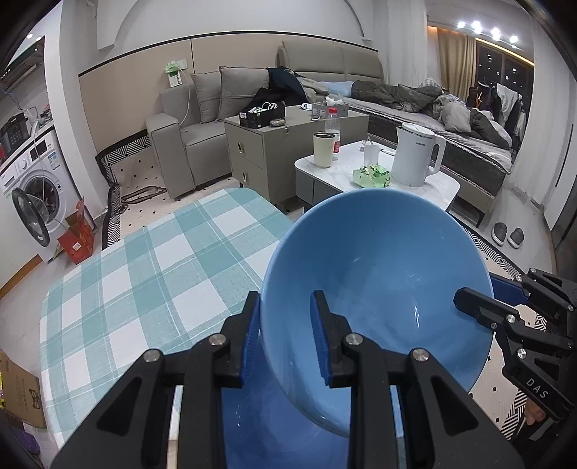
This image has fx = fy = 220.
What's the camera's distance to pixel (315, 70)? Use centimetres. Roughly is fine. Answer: 192 cm.
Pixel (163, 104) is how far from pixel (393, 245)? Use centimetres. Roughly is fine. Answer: Straight line: 199 cm.
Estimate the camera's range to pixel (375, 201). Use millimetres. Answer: 161 mm from the camera.
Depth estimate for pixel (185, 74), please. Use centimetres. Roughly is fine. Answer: Pixel (185, 74) sits about 137 cm away.
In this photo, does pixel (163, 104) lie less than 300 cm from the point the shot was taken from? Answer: yes
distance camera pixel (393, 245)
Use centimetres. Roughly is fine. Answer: It's 17 cm away.
